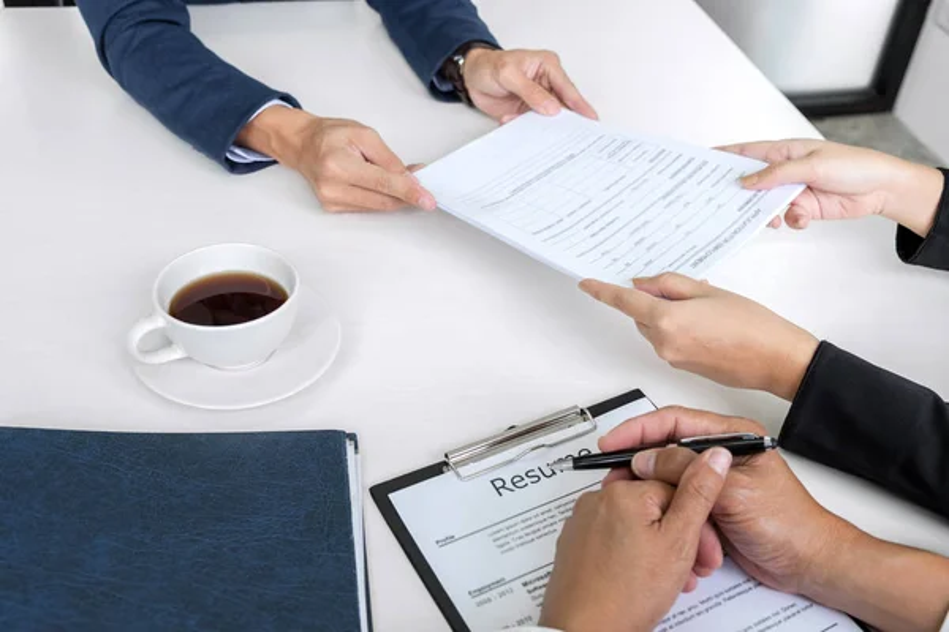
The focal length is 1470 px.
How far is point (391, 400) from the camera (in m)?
1.059
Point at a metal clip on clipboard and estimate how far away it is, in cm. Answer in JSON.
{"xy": [519, 443], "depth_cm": 102.1}
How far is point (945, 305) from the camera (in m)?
1.173
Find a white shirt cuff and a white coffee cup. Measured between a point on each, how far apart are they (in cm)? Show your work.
White shirt cuff: at (247, 152), depth ≈ 128.2 cm
White coffee cup: at (219, 337), depth ≈ 101.5 cm
Gap across the image ≈ 15.9 cm
Depth gap = 128.2 − 101.5 = 26.7 cm
Total distance = √(gap across the image² + depth gap²) = √(15.9² + 26.7²) = 31.1 cm
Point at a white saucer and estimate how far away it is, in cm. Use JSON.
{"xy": [261, 378], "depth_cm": 106.0}
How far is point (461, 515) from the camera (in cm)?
97.8
